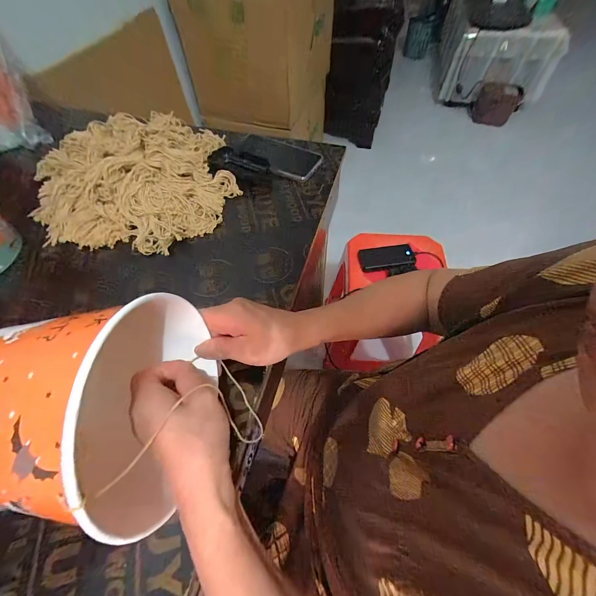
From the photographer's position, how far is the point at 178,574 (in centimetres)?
22.6

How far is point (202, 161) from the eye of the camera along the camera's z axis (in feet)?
1.566

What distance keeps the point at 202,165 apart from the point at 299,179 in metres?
0.169

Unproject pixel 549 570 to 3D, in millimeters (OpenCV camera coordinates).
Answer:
(111, 120, 122)

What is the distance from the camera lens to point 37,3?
0.430 metres

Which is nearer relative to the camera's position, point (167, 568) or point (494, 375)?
point (494, 375)

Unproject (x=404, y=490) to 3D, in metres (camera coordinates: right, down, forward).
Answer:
(0.082, 0.149, 0.212)

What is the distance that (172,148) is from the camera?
45.3 centimetres

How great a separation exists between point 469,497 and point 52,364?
25.7cm

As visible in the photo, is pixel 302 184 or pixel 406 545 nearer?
pixel 406 545

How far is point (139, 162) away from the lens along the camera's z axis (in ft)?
1.407

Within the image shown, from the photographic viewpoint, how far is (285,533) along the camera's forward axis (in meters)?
0.451

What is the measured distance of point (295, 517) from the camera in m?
0.458

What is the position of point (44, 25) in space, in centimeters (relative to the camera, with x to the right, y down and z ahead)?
(-43.0, -46.2, 46.6)

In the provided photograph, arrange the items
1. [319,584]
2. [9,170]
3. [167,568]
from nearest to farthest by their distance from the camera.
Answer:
[167,568] → [319,584] → [9,170]

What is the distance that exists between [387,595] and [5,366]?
284 mm

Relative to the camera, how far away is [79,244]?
0.409m

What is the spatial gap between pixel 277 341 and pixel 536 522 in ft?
0.665

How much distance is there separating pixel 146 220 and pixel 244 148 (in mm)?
225

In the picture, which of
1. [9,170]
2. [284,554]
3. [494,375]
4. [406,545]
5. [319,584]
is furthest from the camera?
[9,170]

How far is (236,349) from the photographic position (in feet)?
0.877

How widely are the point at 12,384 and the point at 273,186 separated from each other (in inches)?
16.65
